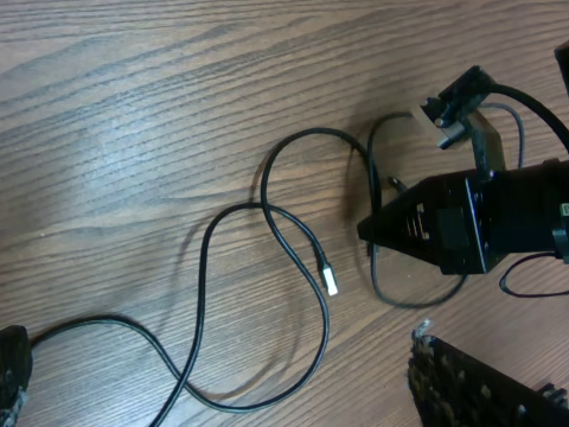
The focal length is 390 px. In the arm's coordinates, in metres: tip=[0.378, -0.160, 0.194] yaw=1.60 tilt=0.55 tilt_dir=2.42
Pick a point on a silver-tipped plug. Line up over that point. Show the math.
Silver-tipped plug: pixel (330, 282)
Spot straight below the gripper: (118, 244)
Error right in the picture: about 0.186 m
Error up in the picture: about -0.043 m
Picture right, in the arm's axes = (cos(yaw), sin(yaw)) = (cos(1.60), sin(1.60)) = (-0.029, 1.000)
Picture up, in the arm's axes = (-sin(yaw), cos(yaw)) = (-1.000, -0.029)
Move = error right * picture right + error up * picture up = 0.186 * (-0.029, 1.000) + (-0.043) * (-1.000, -0.029) = (0.038, 0.187) m
Goal = tip + move = (0.378, -0.160) + (0.038, 0.187) = (0.416, 0.027) m
Length of the move = sqrt(0.038^2 + 0.187^2) = 0.191 m
Lined up before the move (within 0.02 m)? 0.191 >= 0.02, so no
